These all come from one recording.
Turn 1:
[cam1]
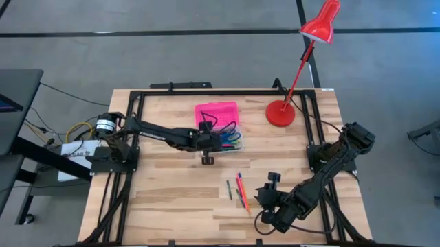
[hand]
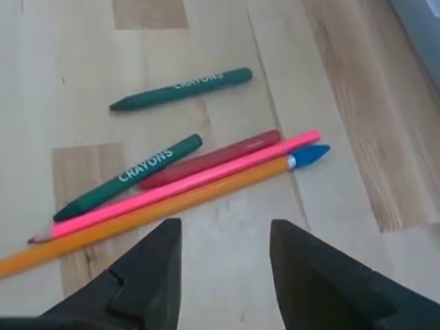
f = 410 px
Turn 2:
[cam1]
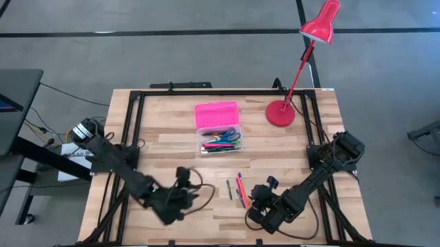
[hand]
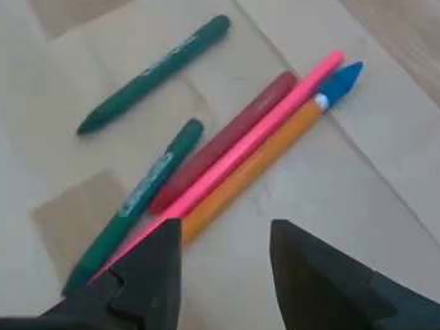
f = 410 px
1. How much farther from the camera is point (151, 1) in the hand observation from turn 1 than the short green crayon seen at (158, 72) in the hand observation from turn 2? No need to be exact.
0.07 meters
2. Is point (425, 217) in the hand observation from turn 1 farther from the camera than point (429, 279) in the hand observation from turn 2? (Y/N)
Y
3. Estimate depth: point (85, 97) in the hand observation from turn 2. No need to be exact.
roughly 0.18 meters
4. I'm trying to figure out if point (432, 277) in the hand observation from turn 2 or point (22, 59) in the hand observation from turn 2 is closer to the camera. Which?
point (432, 277) in the hand observation from turn 2
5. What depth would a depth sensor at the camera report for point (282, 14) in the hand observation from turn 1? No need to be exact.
roughly 0.28 meters
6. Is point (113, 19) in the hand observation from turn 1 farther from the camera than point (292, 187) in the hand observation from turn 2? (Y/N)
Y
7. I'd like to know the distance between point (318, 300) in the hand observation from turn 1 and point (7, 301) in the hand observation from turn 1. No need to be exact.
roughly 0.16 meters
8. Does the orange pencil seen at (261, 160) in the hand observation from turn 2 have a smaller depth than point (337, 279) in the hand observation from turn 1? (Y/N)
N
